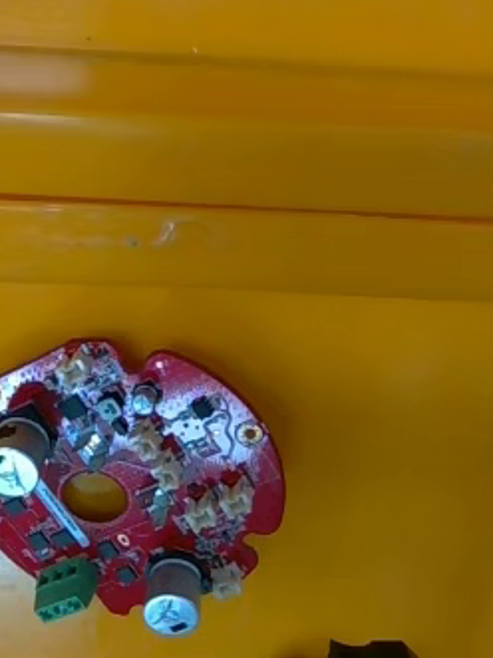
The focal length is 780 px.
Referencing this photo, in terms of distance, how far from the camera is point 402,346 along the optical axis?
0.225 meters

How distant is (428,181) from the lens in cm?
14.0

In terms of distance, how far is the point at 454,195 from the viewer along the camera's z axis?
0.142m

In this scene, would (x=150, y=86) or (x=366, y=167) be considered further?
(x=150, y=86)

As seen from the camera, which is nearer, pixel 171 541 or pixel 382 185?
pixel 382 185

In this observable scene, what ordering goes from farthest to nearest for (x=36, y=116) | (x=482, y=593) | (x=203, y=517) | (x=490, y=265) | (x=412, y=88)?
(x=482, y=593) > (x=203, y=517) > (x=412, y=88) > (x=490, y=265) > (x=36, y=116)

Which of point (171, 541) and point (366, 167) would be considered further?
point (171, 541)

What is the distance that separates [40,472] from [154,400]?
1.40 inches

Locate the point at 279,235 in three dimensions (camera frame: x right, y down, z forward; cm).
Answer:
(0.6, -1.7, 14.1)

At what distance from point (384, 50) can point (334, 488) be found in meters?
0.126

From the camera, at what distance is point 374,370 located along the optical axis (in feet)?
0.745

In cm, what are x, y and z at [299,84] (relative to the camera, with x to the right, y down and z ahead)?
(1.2, -5.8, 18.6)

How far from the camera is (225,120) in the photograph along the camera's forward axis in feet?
0.435

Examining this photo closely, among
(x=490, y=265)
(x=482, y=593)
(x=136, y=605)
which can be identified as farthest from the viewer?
(x=482, y=593)

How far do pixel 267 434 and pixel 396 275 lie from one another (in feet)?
0.284

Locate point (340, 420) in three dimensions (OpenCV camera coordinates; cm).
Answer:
(2.7, 2.6, 23.2)

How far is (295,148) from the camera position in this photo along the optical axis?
135 millimetres

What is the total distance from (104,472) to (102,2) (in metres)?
0.126

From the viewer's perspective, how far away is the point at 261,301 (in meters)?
0.214

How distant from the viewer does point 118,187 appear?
133 mm

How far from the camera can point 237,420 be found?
0.218 meters

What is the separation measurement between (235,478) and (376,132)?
0.391ft

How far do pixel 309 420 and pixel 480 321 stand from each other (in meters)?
0.055
